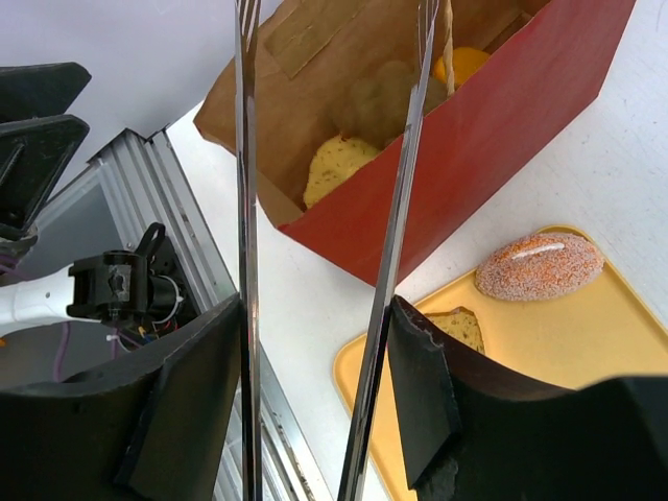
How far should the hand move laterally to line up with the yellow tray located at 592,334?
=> 0.258 meters right
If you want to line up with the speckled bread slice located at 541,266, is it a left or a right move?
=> Right
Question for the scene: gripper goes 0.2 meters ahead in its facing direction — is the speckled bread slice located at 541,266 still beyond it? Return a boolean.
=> False
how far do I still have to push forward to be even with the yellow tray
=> Around 0.111 meters
